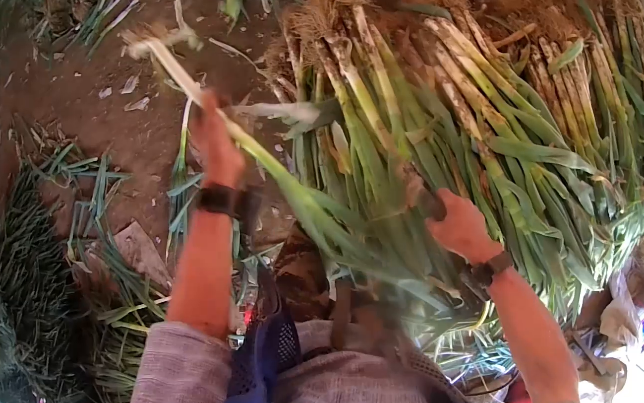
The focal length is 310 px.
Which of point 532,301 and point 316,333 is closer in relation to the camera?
point 532,301

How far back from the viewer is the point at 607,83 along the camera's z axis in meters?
0.515

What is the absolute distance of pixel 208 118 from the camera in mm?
399

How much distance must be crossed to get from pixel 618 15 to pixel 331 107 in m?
0.997

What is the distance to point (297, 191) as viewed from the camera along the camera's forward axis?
528 millimetres

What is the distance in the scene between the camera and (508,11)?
0.592 meters

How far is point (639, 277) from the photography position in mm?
1241

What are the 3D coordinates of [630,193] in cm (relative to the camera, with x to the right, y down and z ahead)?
(85.0, -1.3, 52.5)

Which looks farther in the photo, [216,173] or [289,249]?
[289,249]

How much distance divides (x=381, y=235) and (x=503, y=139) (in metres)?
0.326

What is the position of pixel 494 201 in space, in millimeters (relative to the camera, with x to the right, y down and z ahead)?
(337, 2, 531)

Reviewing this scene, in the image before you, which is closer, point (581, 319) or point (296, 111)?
point (296, 111)

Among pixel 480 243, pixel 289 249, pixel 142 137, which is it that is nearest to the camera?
pixel 480 243

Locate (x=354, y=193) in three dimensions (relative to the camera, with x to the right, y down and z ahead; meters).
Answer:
(0.070, -0.018, 0.651)

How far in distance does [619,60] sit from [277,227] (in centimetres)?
148.9

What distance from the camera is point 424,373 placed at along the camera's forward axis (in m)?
0.307

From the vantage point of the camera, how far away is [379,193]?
622mm

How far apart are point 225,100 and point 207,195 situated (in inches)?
36.06

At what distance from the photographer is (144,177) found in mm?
1259

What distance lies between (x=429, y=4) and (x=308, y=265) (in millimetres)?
686

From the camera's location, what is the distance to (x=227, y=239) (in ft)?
1.302

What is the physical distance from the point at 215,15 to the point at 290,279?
3.520 ft

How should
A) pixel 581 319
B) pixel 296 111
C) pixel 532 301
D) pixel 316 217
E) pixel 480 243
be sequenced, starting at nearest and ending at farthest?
pixel 532 301 < pixel 480 243 < pixel 296 111 < pixel 316 217 < pixel 581 319
